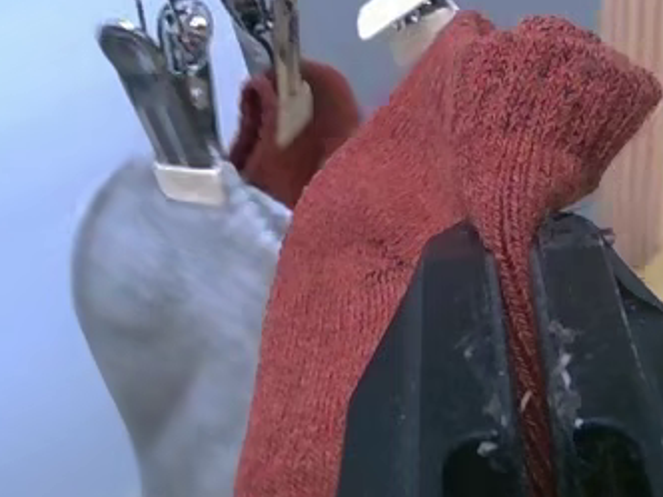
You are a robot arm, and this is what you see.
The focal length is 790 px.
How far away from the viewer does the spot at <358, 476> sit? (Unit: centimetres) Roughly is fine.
7 centimetres.

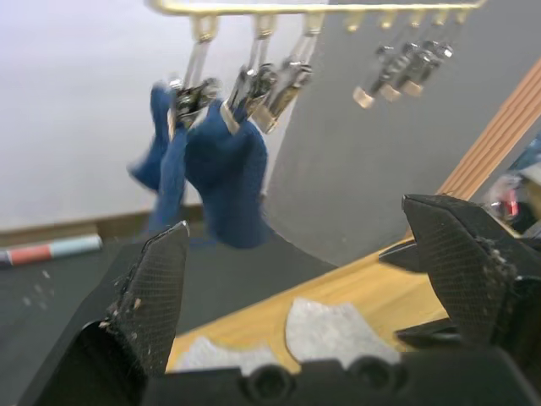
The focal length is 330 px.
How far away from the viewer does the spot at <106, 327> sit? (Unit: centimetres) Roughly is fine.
6 centimetres.

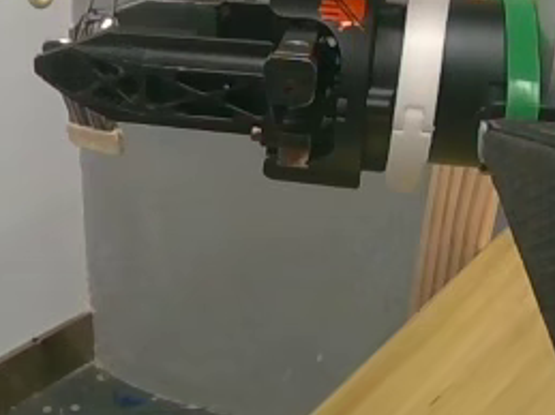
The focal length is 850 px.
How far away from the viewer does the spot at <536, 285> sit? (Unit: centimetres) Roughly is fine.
10 centimetres.

